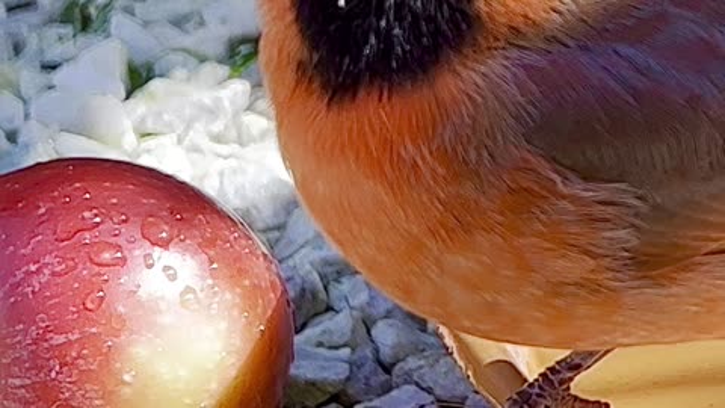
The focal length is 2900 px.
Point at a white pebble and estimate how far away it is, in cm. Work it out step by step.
Location: (97, 70)
Opposite edges: (53, 82), (127, 62)
Apparent span = √((127 − 53)² + (82 − 62)²) = 77 px
Real span ≈ 2.3 cm
Depth = focal length × real span ÷ apparent span = 2900 × 2.3 ÷ 77 = 86.6 cm
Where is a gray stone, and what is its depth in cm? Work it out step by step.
Location: (367, 301)
Opposite edges: (328, 284), (425, 325)
Apparent span = √((425 − 328)² + (325 − 284)²) = 105 px
Real span ≈ 2.9 cm
Depth = focal length × real span ÷ apparent span = 2900 × 2.9 ÷ 105 = 80.1 cm
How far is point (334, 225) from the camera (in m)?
0.66
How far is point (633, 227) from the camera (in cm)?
66.0
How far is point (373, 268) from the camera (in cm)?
66.5
